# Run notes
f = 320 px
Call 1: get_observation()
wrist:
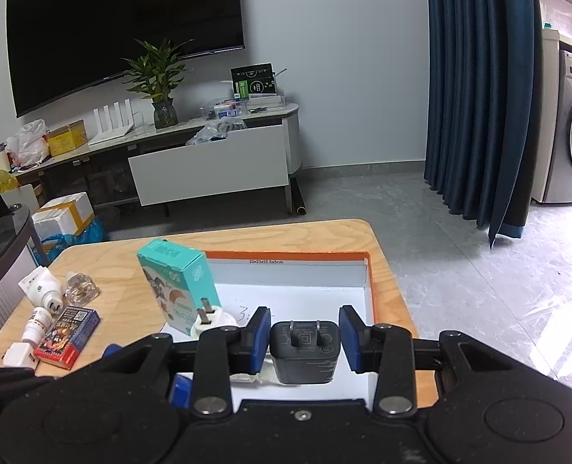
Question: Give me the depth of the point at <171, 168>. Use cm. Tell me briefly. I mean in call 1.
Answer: The depth is 112.8 cm.

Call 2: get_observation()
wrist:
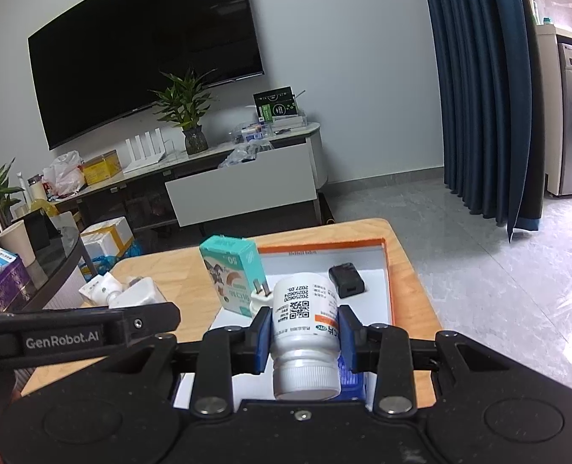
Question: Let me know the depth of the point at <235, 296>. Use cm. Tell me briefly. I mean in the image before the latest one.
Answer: Close to 36.5 cm.

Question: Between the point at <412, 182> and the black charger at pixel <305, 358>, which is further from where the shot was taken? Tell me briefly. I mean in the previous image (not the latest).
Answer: Looks like the point at <412, 182>.

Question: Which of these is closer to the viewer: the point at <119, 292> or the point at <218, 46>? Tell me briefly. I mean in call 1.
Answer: the point at <119, 292>

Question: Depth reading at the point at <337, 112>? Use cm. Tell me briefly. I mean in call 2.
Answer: Around 155.5 cm.

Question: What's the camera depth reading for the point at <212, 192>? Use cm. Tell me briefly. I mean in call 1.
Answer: About 119.2 cm from the camera.

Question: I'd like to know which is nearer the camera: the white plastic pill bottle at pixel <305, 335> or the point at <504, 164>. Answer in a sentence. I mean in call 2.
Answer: It looks like the white plastic pill bottle at pixel <305, 335> is nearer.

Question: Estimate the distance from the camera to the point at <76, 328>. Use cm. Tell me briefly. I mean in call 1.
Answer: About 30.9 cm.

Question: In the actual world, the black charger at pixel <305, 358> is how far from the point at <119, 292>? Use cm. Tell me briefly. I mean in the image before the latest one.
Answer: It's about 37.2 cm.

